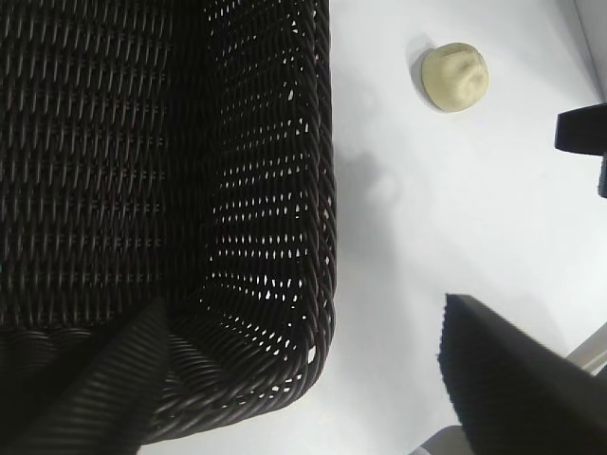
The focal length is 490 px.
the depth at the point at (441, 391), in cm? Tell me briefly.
It's roughly 46.7 centimeters from the lens.
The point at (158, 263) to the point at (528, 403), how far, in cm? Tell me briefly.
They're about 27.3 centimeters apart.
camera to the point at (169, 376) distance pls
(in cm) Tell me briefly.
About 23.3 centimeters.
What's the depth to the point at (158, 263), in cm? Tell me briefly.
About 32.0 centimeters.
